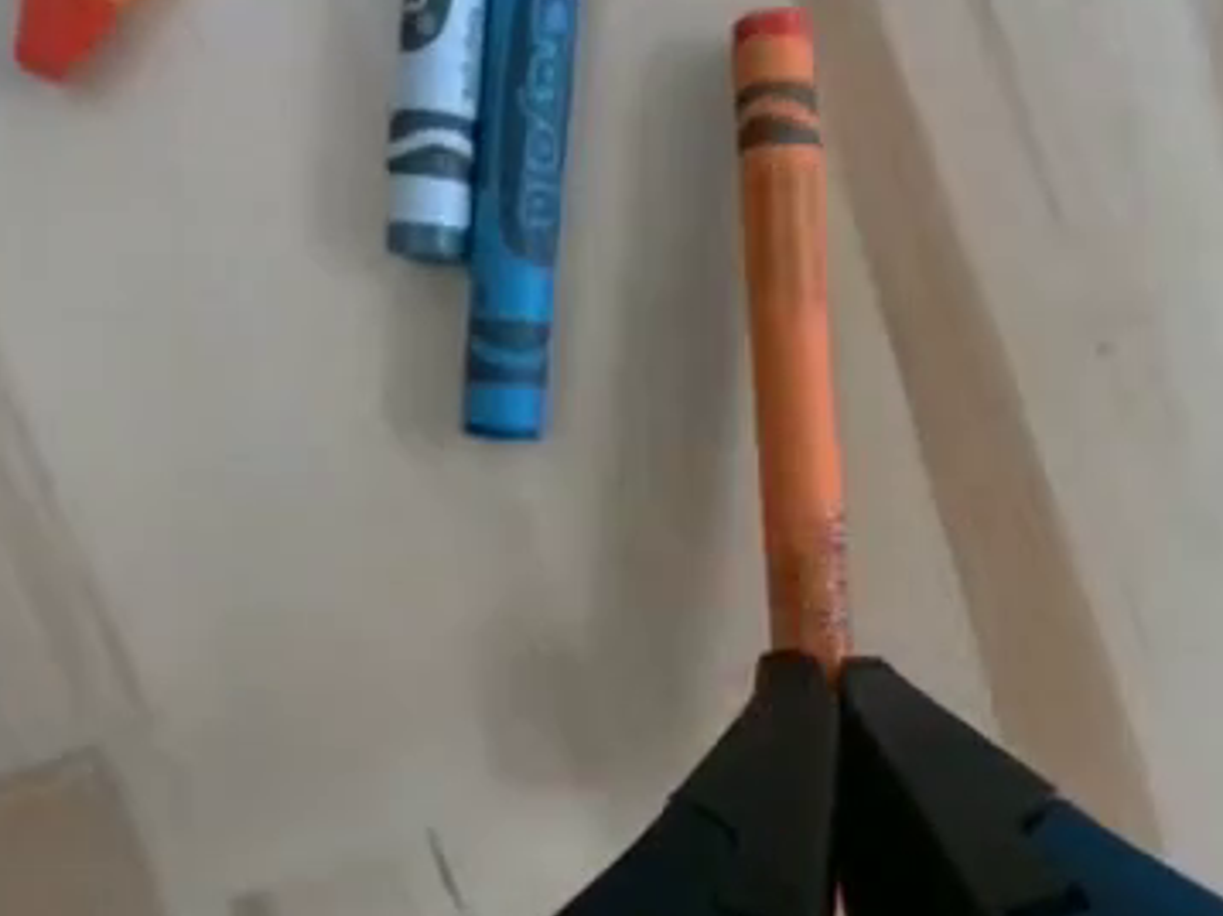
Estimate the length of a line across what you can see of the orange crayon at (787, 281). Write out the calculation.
Actual size ≈ 6.2 cm
Endpoints: (773, 12), (808, 653)
Size in pixels = sqrt((808 - 773)^2 + (653 - 12)^2) = 642 px
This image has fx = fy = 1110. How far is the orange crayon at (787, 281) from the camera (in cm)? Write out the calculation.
Distance = focal length * actual size / size in pixels = 1110 * 6.2 / 642 = 10.7 cm
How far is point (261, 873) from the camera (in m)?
0.123
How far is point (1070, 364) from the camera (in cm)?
12.5
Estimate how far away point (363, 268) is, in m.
0.116
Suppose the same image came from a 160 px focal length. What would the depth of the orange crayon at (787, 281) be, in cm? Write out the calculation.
Distance = focal length * actual size / size in pixels = 160 * 6.2 / 642 = 1.5 cm
